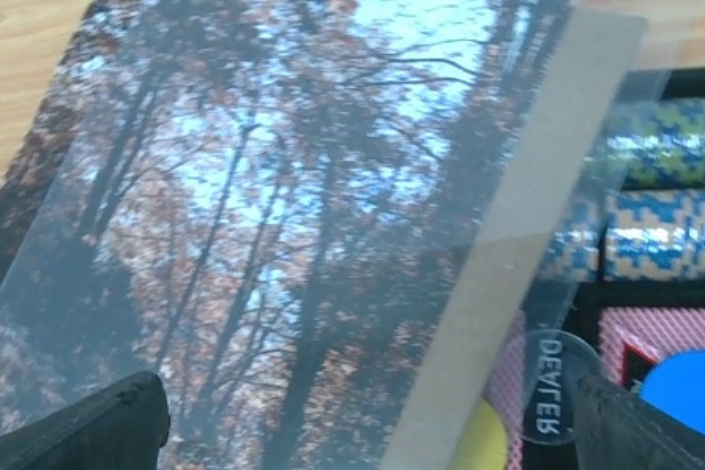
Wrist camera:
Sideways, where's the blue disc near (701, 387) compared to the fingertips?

13.3 cm right

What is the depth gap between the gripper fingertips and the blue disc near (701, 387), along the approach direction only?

7.1 cm

